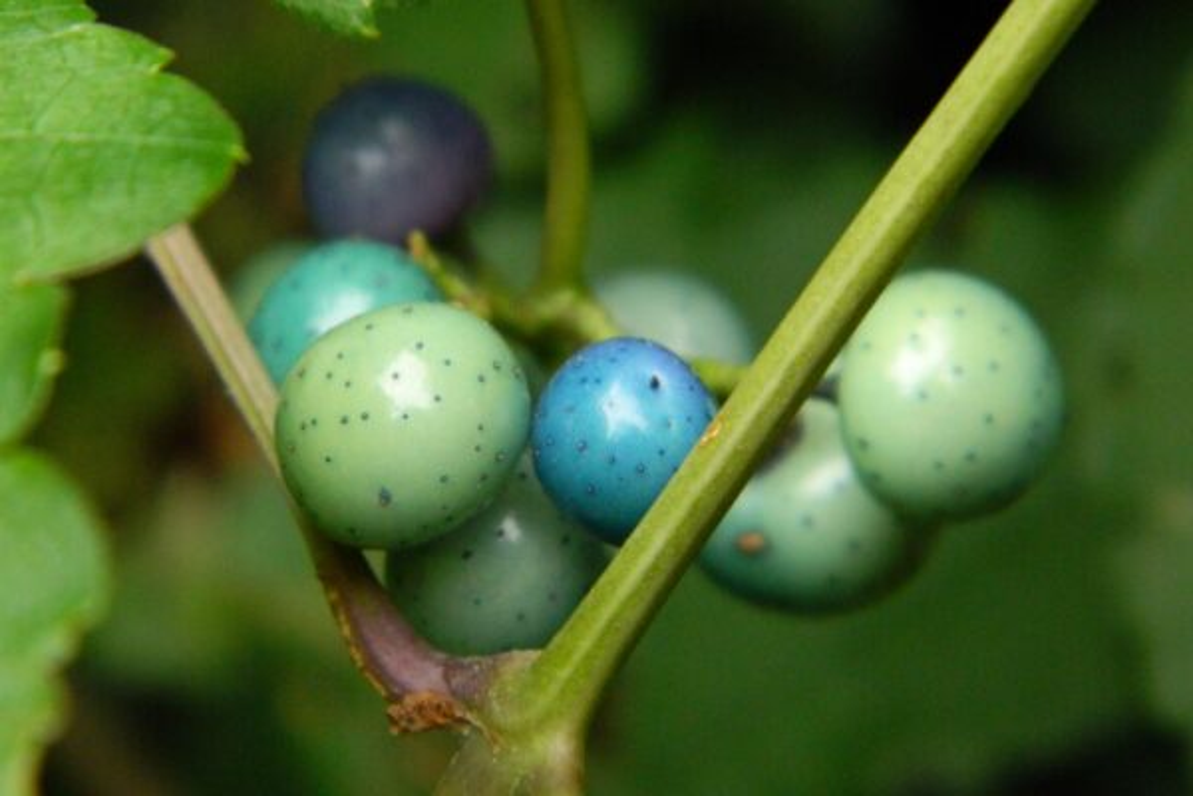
Question: Judge whether the green stem at (337,568) lies more than 200 mm away from the camera.
Answer: no

Question: Estimate depth: the point at (104,120).
Answer: approximately 101 mm

Question: Depth estimate for the berry cluster at (607,414), please.
Answer: approximately 105 mm

Question: Looking at this photo, what's the depth of the point at (319,510)?
Answer: approximately 103 mm

Question: Estimate the distance from the camera to the point at (913,546).
Answer: approximately 117 mm

Question: Is distance camera to the point at (635,389) smaller than 63 mm?
Answer: no

